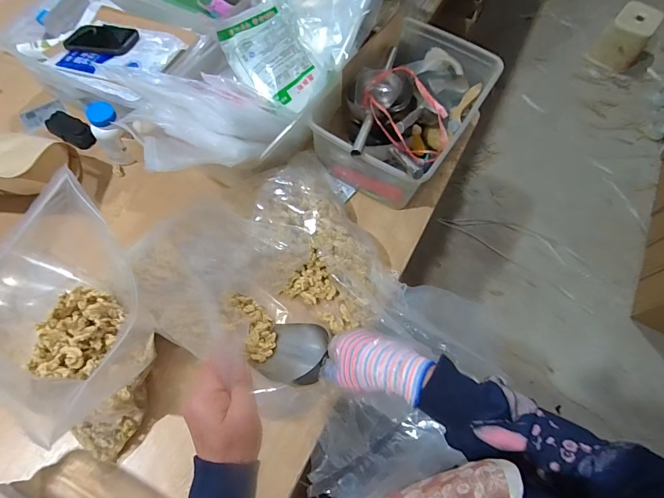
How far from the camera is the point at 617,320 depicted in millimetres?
1396

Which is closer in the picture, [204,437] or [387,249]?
[204,437]

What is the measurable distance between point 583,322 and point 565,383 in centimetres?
23.5

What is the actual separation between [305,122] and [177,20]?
1.259 feet

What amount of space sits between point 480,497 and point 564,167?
1.920 metres

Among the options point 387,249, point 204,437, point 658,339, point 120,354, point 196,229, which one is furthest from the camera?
point 658,339

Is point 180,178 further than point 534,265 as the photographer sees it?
No

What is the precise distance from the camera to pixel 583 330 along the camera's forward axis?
1.405 meters

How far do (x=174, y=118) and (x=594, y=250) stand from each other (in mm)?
1835

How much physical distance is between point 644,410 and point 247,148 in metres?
1.565

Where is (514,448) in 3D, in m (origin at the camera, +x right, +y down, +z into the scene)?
(0.157, 0.174, 0.319)

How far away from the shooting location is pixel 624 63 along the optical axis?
7.166 feet

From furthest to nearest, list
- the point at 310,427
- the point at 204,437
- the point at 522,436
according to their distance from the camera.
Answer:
the point at 310,427, the point at 522,436, the point at 204,437

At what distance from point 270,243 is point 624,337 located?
4.666ft

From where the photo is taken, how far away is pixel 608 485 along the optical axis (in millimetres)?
278

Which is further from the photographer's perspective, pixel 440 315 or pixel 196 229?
pixel 196 229

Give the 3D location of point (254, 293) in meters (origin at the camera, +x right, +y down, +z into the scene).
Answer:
(-0.134, 0.077, 0.607)

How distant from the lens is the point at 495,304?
1.404 meters

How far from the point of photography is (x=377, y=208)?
0.721 metres

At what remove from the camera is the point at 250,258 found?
1.999 ft

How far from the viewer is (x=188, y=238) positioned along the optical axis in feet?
1.896

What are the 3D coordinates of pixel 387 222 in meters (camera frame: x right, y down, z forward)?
(0.101, -0.047, 0.708)

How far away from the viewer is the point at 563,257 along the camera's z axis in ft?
5.052
